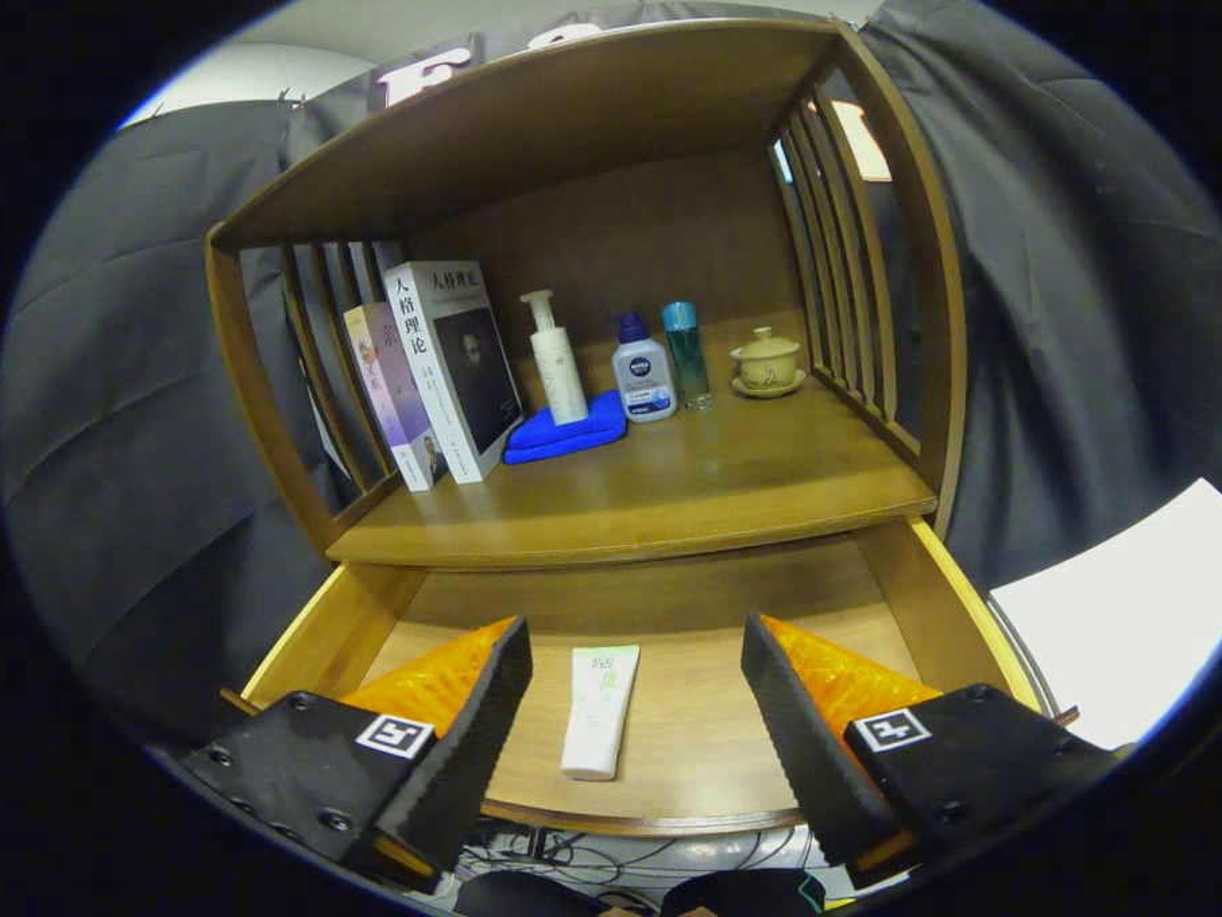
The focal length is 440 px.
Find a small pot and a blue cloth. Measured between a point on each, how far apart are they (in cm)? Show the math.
Small pot: at (766, 359), depth ≈ 45.5 cm
Blue cloth: at (544, 440), depth ≈ 46.1 cm
Difference across the image ≈ 25.8 cm
Depth difference = 46.1 - 45.5 = 0.6 cm
Straight-line distance = sqrt(difference across the image^2 + depth difference^2) = sqrt(25.8^2 + 0.6^2) = 25.8 cm
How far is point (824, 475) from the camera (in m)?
0.303
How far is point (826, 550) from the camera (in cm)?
37.0
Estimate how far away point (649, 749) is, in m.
0.230
